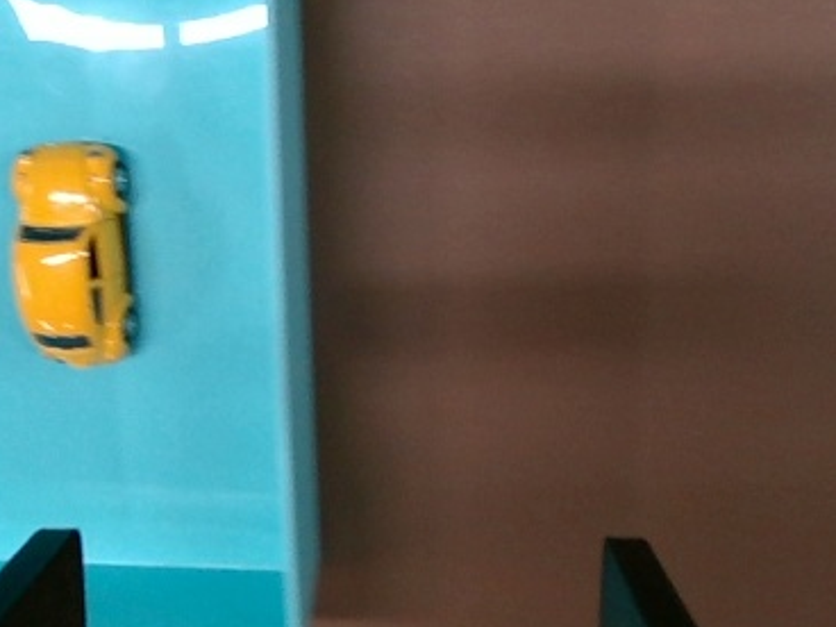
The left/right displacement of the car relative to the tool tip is 0.137 m to the left.
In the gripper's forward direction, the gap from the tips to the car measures 0.235 m.
